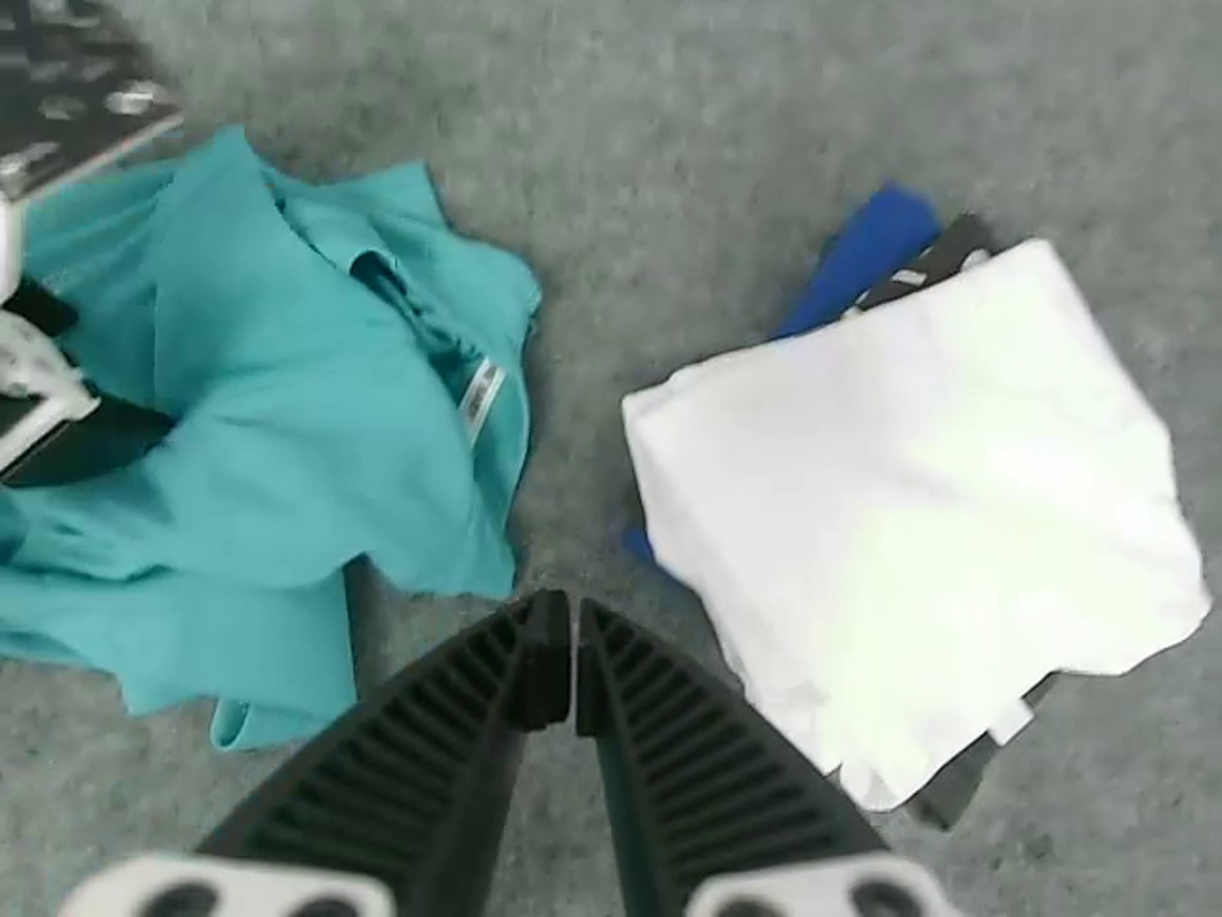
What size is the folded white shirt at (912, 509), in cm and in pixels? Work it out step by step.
Physical size ≈ 16.8 cm
Edge pixels: (726, 658), (1112, 352)
Apparent size = √((1112 - 726)² + (658 - 352)²) = 493 px
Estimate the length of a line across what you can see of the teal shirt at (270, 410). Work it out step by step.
Physical size ≈ 18.6 cm
Edge pixels: (234, 750), (295, 178)
Apparent size = √((295 - 234)² + (750 - 178)²) = 575 px
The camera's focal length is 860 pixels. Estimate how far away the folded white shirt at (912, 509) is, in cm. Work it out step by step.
Depth = focal length × physical size / apparent size = 860 × 16.8 / 493 = 29.3 cm
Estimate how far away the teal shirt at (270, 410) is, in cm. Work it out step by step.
Depth = focal length × physical size / apparent size = 860 × 18.6 / 575 = 27.8 cm
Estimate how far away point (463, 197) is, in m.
0.308
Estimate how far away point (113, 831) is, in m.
0.270
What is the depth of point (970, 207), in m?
0.351
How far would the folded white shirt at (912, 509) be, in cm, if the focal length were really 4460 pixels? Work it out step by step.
Depth = focal length × physical size / apparent size = 4460 × 16.8 / 493 = 152.0 cm
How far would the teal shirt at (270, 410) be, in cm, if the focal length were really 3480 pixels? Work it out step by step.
Depth = focal length × physical size / apparent size = 3480 × 18.6 / 575 = 112.6 cm
